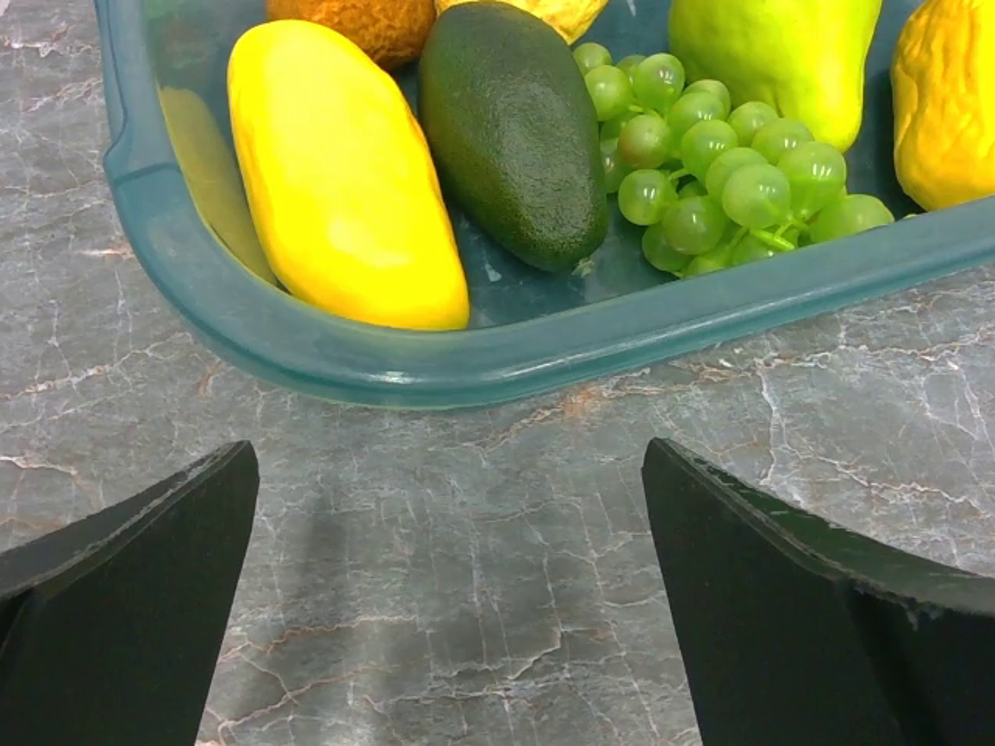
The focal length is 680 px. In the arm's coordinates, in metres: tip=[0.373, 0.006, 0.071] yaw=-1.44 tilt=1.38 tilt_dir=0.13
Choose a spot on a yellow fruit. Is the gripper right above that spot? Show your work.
Yellow fruit: at (983, 117)
Spot straight below the gripper: (451, 458)
Gap right in the picture ≈ 0.172 m
Gap up in the picture ≈ 0.122 m
Picture right, in the arm's axes = (cos(yaw), sin(yaw)) = (cos(-1.44), sin(-1.44)) = (0.130, -0.991)
Picture up, in the arm's axes = (-sin(yaw), cos(yaw)) = (0.991, 0.130)
Move = gap right × picture right + gap up × picture up = 0.172 × (0.130, -0.991) + 0.122 × (0.991, 0.130) = (0.143, -0.155) m
Target = tip + move = (0.373, 0.006) + (0.143, -0.155) = (0.516, -0.149) m
Length of the move = √(0.143² + (-0.155)²) = 0.211 m
Lined up (within 0.02 m)? 0.211 ≥ 0.02, so no
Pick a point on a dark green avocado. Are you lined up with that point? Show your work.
Dark green avocado: at (506, 112)
Spot straight below the gripper: (451, 458)
Gap right in the picture ≈ 0.016 m
Gap up in the picture ≈ 0.113 m
Picture right, in the arm's axes = (cos(yaw), sin(yaw)) = (cos(-1.44), sin(-1.44)) = (0.130, -0.991)
Picture up, in the arm's axes = (-sin(yaw), cos(yaw)) = (0.991, 0.130)
Move = gap right × picture right + gap up × picture up = 0.016 × (0.130, -0.991) + 0.113 × (0.991, 0.130) = (0.114, -0.001) m
Target = tip + move = (0.373, 0.006) + (0.114, -0.001) = (0.487, 0.005) m
Length of the move = √(0.114² + (-0.001)²) = 0.114 m
Lined up (within 0.02 m)? 0.114 ≥ 0.02, so no
